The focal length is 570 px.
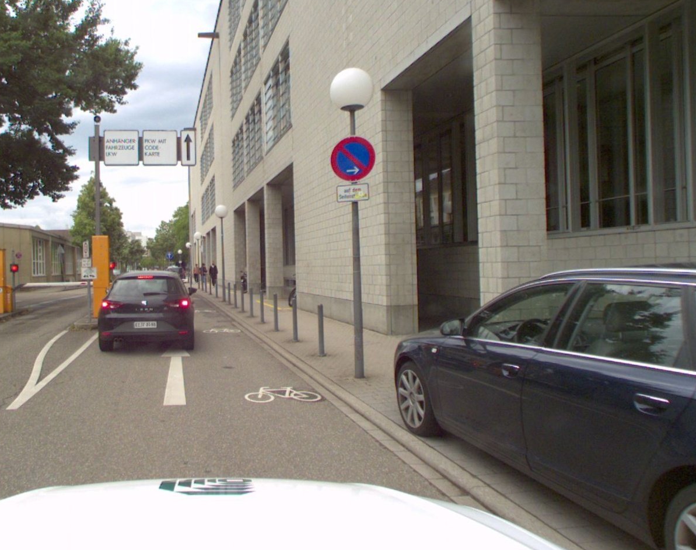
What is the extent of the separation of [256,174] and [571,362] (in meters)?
23.2

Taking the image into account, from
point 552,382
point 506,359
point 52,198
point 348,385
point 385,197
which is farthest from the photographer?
point 52,198

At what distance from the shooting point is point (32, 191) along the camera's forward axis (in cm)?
2658

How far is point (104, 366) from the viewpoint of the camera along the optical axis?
316 inches

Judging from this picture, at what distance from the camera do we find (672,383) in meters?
2.83

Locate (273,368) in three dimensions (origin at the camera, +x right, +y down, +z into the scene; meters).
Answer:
(-1.16, 1.36, 8.34)

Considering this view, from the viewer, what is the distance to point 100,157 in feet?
50.5

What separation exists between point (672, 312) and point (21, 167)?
27006 mm

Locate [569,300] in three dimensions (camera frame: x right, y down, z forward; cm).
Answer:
(119, 14, 373)

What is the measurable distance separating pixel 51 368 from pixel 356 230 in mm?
7509

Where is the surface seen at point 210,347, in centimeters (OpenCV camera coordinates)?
(-257, 133, 1022)

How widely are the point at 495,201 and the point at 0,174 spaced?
27.3m

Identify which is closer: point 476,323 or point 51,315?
point 476,323

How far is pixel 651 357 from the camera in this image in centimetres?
320

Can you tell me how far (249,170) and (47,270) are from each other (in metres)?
28.3

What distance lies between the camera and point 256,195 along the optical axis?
26711mm

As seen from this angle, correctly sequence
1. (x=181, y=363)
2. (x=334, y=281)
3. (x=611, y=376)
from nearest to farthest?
(x=611, y=376), (x=181, y=363), (x=334, y=281)

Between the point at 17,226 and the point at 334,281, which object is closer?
the point at 334,281

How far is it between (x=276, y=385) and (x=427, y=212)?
31.9ft

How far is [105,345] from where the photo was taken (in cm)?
926

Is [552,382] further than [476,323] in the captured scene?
No

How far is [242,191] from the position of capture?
2990 cm

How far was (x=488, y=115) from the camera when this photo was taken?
820 centimetres
